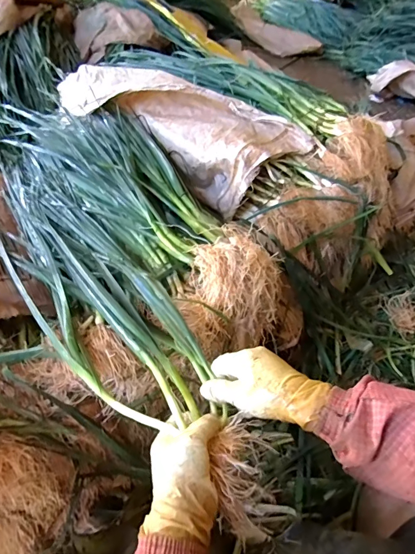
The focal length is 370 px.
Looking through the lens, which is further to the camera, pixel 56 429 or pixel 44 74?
pixel 44 74

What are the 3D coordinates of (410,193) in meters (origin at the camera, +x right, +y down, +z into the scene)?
(0.478, -0.196, 0.878)

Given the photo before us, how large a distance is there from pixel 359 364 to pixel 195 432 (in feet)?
1.856

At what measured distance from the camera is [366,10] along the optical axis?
1.775 metres

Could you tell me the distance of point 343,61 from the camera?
1.768m

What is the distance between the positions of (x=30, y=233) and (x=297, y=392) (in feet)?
1.879

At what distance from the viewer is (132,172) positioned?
0.640 metres

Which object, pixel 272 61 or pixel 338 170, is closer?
pixel 338 170

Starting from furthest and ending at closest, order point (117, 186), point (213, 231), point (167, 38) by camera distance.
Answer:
1. point (167, 38)
2. point (117, 186)
3. point (213, 231)

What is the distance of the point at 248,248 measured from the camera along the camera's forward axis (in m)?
0.538

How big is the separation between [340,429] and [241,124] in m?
0.575

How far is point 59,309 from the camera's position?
557mm

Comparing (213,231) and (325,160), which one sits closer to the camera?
(213,231)

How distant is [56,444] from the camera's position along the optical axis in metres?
0.537

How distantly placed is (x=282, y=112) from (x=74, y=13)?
1.151 meters

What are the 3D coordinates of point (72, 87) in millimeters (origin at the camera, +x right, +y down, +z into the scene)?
(-275, -386, 760)

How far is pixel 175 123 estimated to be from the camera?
70.5 centimetres

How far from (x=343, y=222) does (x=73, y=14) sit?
1.392 m

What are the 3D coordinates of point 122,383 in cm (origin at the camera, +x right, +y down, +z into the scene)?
(-12.3, 15.4, 54.2)

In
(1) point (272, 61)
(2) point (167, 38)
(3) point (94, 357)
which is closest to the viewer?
(3) point (94, 357)

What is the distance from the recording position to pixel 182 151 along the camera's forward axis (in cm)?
69.5

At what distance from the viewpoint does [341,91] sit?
5.662ft

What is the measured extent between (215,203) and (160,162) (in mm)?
138
